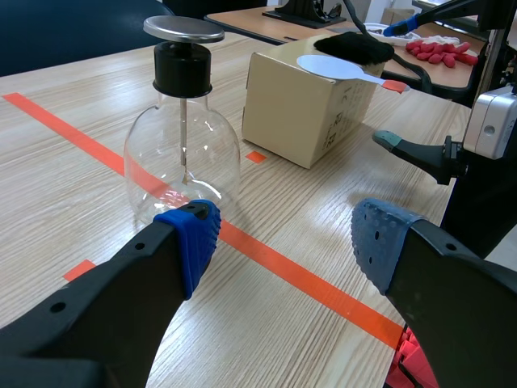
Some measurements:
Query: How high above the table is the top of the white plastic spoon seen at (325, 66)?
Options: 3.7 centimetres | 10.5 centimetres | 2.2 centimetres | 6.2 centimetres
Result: 10.5 centimetres
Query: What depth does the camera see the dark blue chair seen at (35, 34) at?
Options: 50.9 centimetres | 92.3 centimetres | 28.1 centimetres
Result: 50.9 centimetres
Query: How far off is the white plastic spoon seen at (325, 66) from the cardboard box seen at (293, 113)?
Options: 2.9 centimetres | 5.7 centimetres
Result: 5.7 centimetres
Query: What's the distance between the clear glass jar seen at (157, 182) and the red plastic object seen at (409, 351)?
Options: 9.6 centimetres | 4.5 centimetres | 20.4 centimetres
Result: 20.4 centimetres
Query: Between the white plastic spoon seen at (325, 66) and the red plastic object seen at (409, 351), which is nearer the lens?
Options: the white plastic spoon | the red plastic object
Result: the red plastic object
